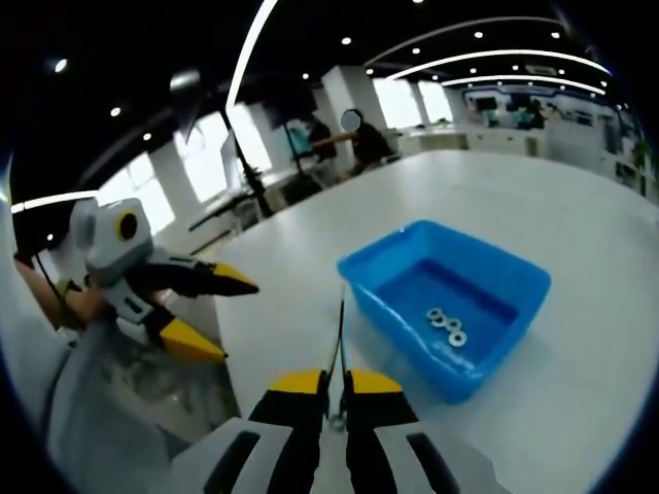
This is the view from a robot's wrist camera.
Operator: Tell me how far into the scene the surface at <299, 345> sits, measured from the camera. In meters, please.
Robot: 0.217 meters
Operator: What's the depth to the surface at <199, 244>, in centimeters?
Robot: 361.3 centimeters
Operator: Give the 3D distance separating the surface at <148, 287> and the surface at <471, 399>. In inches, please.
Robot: 12.1 inches
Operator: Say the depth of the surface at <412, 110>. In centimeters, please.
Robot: 404.4 centimeters
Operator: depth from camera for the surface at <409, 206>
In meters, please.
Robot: 0.428 meters
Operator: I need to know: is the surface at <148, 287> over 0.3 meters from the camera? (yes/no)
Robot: No
